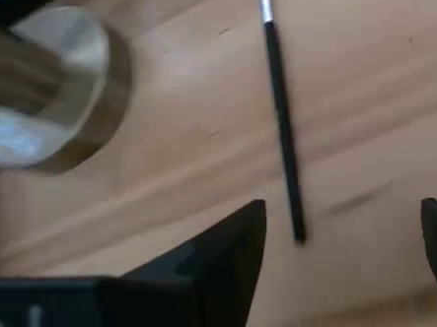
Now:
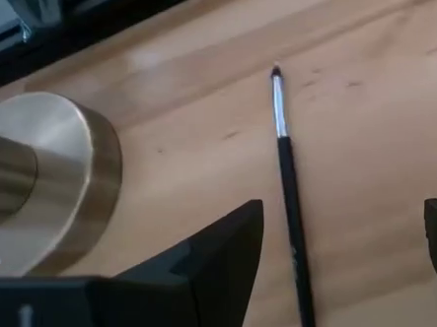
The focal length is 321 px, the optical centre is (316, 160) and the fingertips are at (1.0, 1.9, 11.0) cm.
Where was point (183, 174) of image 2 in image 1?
[185, 68]
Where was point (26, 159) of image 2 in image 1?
[52, 64]
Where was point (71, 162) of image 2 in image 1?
[89, 66]
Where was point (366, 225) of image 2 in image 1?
[342, 89]
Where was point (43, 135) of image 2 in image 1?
[68, 45]
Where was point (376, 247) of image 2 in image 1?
[351, 107]
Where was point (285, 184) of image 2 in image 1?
[271, 63]
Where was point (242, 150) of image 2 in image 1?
[234, 40]
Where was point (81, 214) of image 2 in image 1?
[97, 110]
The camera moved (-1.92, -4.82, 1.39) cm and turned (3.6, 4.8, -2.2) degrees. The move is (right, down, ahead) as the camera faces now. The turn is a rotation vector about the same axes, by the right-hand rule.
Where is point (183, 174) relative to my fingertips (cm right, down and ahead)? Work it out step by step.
Match in image 1: (185, 68)
Lens distortion: small
Corrected for the turn = (185, 68) rotated by (-3.6, -4.8, 2.2) degrees = (158, 81)
Parallax in y = 81 − 174 = -93 px
Pixels from centre = 81 − 160 = -79 px
Depth = (focal length × move down − pixels from centre × move ahead) ÷ parallax = (321 × (-4.82) − (-79) × 1.39) ÷ (-93) = (-1547.22 − (-109.81)) ÷ (-93) = -1437.41 ÷ (-93) = 15.5 cm
Right of the camera = (x − centre x) × depth ÷ focal length = (183 − 316) × 15.5 ÷ 321 = -6.4 cm
Down from the camera = (y − centre y) × depth ÷ focal length = (174 − 160) × 15.5 ÷ 321 = 0.7 cm
Offset = (right, down, depth) − fingertips = (-6.4, 0.7, 15.5) − (1.0, 1.9, 11.0) = (-7.4, -1.2, 4.5) cm
Is that point where the fingertips would close? no
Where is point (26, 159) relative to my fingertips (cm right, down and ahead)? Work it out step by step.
Match in image 1: (52, 64)
Lens distortion: small
Corrected for the turn = (52, 64) rotated by (-3.6, -4.8, 2.2) degrees = (13, 68)
Parallax in y = 68 − 159 = -91 px
Pixels from centre = 68 − 160 = -92 px
Depth = (focal length × move down − pixels from centre × move ahead) ÷ parallax = (321 × (-4.82) − (-92) × 1.39) ÷ (-91) = (-1547.22 − (-127.88)) ÷ (-91) = -1419.34 ÷ (-91) = 15.6 cm
Right of the camera ≈ -14.3 cm
Down from the camera ≈ -0.1 cm
Offset = (right, down, depth) − fingertips = (-14.3, -0.1, 15.6) − (1.0, 1.9, 11.0) = (-15.3, -2.0, 4.6) cm
Is that point where the fingertips would close? no
